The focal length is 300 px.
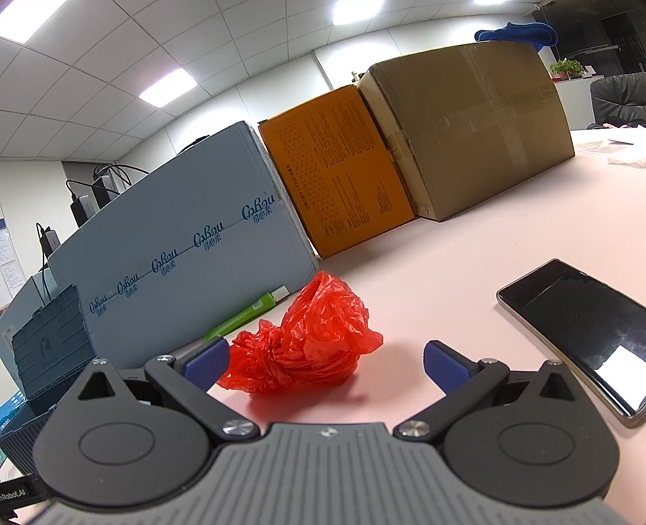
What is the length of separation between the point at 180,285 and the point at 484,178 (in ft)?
1.687

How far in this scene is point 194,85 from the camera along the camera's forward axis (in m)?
2.735

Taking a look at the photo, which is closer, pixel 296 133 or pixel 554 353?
pixel 554 353

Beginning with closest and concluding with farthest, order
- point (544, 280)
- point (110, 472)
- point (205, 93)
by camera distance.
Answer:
point (110, 472) → point (544, 280) → point (205, 93)

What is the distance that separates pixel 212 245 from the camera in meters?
0.415

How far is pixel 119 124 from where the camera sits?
2.525 meters

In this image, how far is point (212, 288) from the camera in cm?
42.8

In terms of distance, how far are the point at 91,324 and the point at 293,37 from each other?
3533mm

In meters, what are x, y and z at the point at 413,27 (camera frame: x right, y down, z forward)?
(1.226, -3.427, 3.118)

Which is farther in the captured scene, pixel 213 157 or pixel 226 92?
pixel 226 92

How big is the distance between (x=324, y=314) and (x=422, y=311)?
0.111 m

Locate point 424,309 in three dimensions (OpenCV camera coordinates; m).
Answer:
(0.084, 0.036, 0.252)

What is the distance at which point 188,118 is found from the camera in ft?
11.064

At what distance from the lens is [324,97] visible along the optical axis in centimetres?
47.0

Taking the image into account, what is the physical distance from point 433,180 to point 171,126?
414.1 cm

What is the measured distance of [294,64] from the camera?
129.93 inches

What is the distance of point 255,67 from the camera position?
10.093 feet

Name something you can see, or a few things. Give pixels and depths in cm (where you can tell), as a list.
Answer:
- grey-blue carton [182, 251]: 41.0 cm
- black phone [584, 327]
- brown carton [477, 124]: 40.6 cm
- green tube [246, 315]: 41.7 cm
- orange box [338, 169]: 50.8 cm
- crumpled red plastic bag [307, 347]: 17.6 cm
